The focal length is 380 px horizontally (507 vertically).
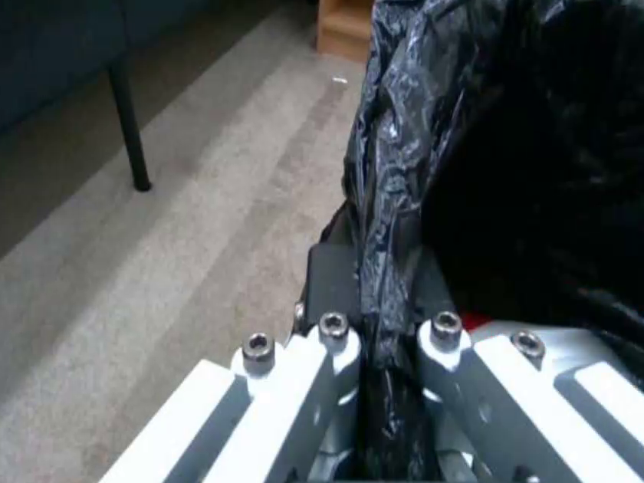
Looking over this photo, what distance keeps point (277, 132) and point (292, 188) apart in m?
0.162

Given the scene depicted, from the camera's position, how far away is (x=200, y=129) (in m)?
0.816

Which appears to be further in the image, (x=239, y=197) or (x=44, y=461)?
(x=239, y=197)

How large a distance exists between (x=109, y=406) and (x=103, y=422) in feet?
0.050

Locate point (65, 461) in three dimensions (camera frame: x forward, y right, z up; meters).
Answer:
(0.405, -0.273, -0.176)

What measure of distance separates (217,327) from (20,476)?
229 mm

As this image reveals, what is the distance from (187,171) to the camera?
72.4cm

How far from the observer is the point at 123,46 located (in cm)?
54.2

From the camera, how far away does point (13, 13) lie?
1.285ft

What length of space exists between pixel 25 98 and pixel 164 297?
0.790ft

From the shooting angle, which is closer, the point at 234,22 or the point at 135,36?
the point at 135,36

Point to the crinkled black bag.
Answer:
(423, 154)

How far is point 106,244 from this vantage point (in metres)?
0.599

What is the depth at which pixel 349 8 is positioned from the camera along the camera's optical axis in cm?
114.6

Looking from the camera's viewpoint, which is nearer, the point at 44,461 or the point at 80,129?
the point at 44,461

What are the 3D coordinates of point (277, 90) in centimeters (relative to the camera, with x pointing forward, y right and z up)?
(93.7, -11.1, 28.1)

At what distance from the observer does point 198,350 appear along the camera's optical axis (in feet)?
1.622

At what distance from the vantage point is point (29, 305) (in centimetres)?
52.0
